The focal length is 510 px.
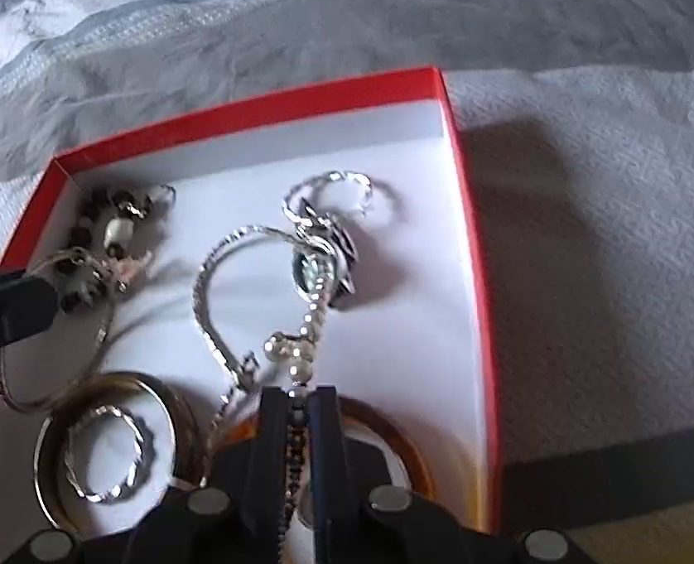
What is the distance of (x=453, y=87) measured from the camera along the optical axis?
0.766 ft

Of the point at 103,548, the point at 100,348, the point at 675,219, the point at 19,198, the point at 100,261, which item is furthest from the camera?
the point at 19,198

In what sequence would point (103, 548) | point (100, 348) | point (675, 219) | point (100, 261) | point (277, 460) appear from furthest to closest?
point (100, 261)
point (100, 348)
point (675, 219)
point (277, 460)
point (103, 548)

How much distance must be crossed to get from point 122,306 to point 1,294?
0.276 ft

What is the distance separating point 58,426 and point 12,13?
0.797 m

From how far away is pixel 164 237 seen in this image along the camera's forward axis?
228 millimetres

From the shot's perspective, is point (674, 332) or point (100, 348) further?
point (100, 348)

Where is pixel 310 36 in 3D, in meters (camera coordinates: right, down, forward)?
(-0.021, -0.159, 0.301)

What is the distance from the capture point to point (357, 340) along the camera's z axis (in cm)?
17.9

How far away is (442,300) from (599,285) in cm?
5.8

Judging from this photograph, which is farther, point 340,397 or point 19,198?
point 19,198

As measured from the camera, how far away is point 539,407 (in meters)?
0.150

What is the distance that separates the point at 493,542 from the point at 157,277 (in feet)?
0.604

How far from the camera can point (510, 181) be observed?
0.197 meters

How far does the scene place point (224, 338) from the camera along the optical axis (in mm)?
191

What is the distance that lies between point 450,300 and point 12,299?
147mm

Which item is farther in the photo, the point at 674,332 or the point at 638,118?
the point at 638,118

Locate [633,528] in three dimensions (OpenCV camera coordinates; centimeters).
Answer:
(8.6, 7.3, 12.1)

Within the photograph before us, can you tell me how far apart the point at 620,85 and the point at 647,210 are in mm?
83

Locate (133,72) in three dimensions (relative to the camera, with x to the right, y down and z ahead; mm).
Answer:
(-157, -157, 333)

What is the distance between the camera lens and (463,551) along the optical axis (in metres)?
0.068

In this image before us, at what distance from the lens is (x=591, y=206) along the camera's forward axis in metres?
0.182

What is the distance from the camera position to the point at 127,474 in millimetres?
166
